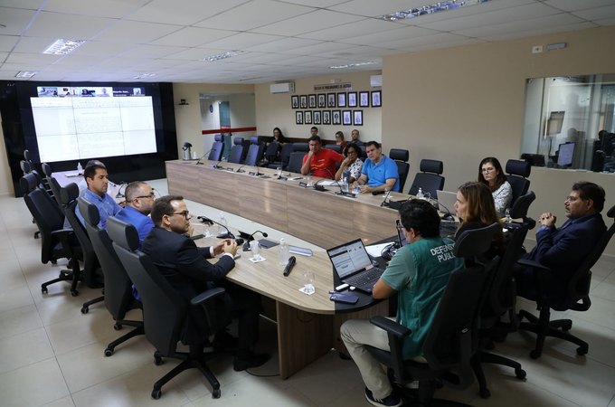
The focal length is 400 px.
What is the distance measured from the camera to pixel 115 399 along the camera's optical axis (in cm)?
248

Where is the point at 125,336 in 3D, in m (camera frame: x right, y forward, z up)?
(-1.36, 2.99, -0.99)

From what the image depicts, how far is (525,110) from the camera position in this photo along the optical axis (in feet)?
17.0

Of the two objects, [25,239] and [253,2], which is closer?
[253,2]

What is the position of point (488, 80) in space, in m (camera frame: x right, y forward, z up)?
(2.46, 5.43, 1.66)

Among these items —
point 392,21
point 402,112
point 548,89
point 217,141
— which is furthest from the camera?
point 217,141

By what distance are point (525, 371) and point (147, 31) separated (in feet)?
14.1

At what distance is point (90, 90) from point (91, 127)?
856 millimetres

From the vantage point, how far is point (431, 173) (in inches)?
194

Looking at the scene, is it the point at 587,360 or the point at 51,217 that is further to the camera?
the point at 51,217

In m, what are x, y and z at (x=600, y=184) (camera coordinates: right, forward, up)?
(3.42, 4.66, 0.23)

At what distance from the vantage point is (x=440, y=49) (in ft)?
19.2

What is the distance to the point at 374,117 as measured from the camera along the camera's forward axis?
9031mm

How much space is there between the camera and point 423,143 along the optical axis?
632 cm

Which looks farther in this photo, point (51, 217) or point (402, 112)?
point (402, 112)

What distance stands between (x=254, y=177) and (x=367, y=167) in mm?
1860

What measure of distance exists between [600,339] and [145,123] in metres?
10.4

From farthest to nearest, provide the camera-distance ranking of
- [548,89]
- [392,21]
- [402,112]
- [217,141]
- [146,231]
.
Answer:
[217,141] → [402,112] → [548,89] → [392,21] → [146,231]

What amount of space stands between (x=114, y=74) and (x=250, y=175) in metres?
4.01

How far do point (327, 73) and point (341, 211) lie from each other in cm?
557

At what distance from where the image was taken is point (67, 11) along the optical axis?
3.14m

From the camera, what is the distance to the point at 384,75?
668 centimetres

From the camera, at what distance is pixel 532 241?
5.18m
